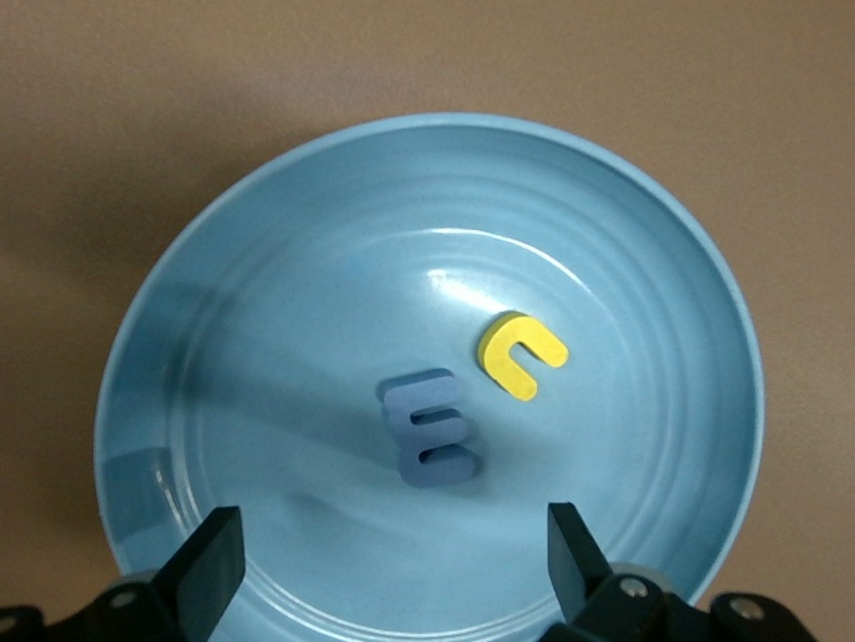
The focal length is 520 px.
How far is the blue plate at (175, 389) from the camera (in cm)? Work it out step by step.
Real span ≈ 18.6 cm
Edges: (103, 378), (763, 378)
Span in the image = 763 - 103 = 660 px
Distance = focal length * real span / span in the image = 520 * 18.6 / 660 = 14.7 cm
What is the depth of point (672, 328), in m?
0.168
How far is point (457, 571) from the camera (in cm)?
18.2
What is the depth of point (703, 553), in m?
0.169
